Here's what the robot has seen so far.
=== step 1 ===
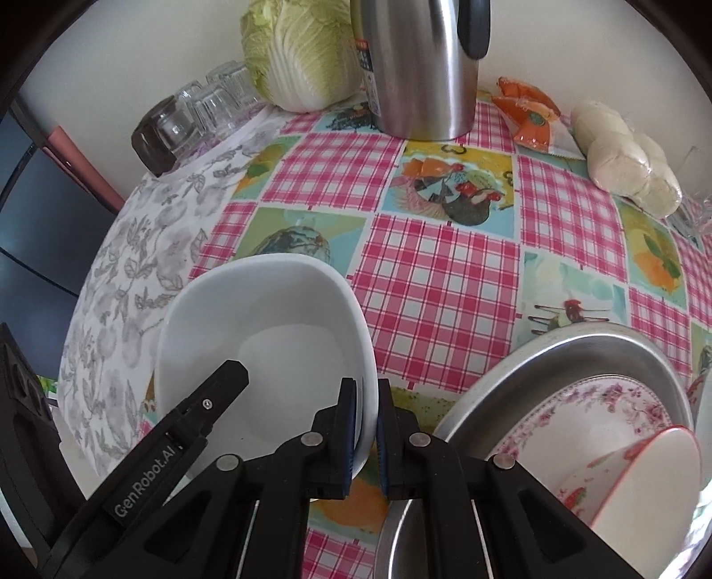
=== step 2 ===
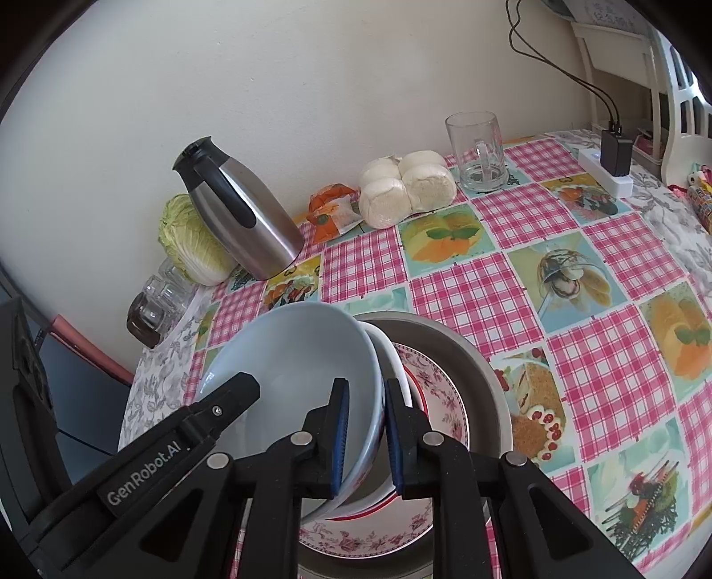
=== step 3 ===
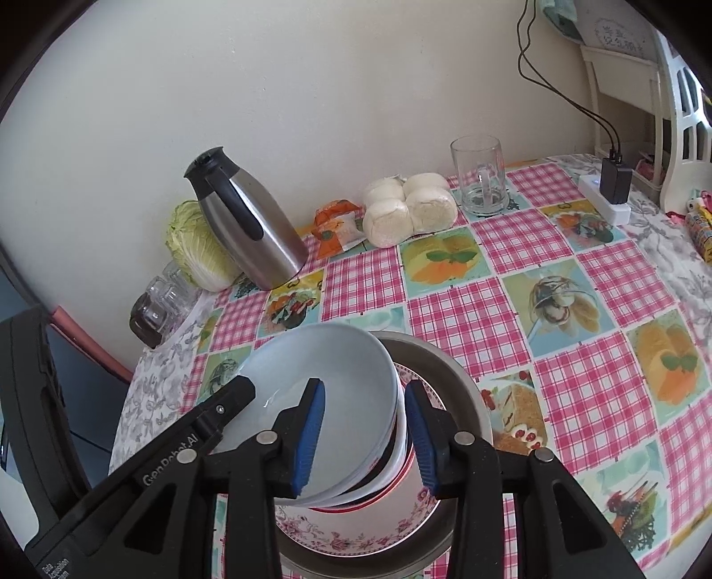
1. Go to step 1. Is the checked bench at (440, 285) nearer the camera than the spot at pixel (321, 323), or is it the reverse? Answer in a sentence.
The checked bench at (440, 285) and the spot at pixel (321, 323) differ in depth, and the closer of them is the spot at pixel (321, 323).
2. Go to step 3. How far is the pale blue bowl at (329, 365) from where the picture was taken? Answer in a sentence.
Looking through the camera, the pale blue bowl at (329, 365) is about 17.0cm away.
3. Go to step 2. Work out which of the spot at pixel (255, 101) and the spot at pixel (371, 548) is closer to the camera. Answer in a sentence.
Of the spot at pixel (255, 101) and the spot at pixel (371, 548), the camera is closer to the spot at pixel (371, 548).
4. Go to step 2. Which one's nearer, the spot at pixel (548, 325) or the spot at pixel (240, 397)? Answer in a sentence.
Of the two, the spot at pixel (548, 325) and the spot at pixel (240, 397), the one nearest the camera is the spot at pixel (240, 397).
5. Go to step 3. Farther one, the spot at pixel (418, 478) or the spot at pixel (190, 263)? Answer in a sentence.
Comparing the spot at pixel (418, 478) with the spot at pixel (190, 263), the object at greater depth is the spot at pixel (190, 263).
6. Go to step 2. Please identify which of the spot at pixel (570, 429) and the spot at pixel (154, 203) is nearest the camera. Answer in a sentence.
From the camera's viewpoint, the closer of the spot at pixel (570, 429) and the spot at pixel (154, 203) is the spot at pixel (570, 429).
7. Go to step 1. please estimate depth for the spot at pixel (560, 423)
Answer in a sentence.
From the lens, the spot at pixel (560, 423) is about 11.1cm away.
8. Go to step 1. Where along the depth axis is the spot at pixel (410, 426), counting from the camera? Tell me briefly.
The camera depth at the spot at pixel (410, 426) is 8.4cm.
